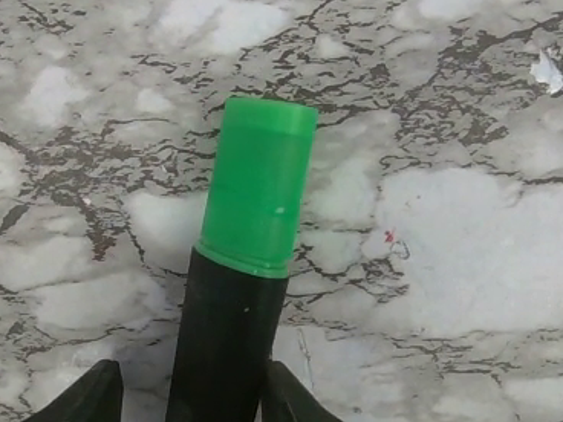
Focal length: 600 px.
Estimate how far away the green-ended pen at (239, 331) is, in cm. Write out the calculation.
Actual size ~ 2.1 cm
Edge pixels: (182, 321), (272, 338)
Size in the image = sqrt((272 - 182)**2 + (338 - 321)**2) = 92 px
Depth = focal length * actual size / size in the image = 600 * 2.1 / 92 = 13.7 cm
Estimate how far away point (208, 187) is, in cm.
14.2
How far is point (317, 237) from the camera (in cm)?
14.5
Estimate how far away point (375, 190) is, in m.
0.141
